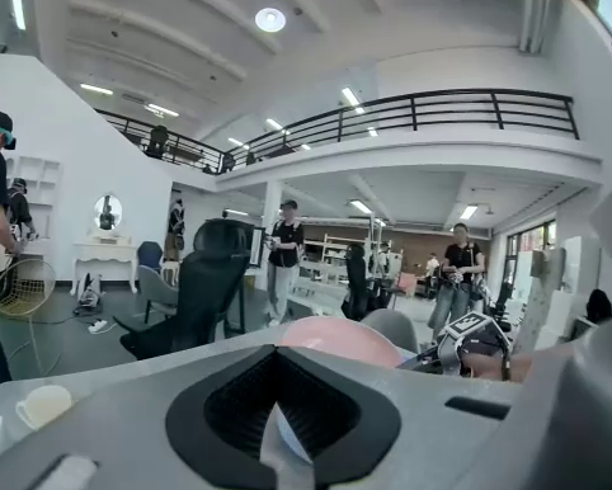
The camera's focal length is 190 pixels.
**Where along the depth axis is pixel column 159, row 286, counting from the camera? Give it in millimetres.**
1115 mm or so.

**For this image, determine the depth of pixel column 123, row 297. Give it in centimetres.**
About 192.4 cm from the camera.

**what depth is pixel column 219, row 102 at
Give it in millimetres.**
Pixel column 219, row 102 sits about 4949 mm away.

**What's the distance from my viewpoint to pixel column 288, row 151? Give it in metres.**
I'd say 4.015 m.

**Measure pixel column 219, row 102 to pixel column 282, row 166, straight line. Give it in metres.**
Around 4.006 m, point to point.

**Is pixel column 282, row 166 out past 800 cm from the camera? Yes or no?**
No.

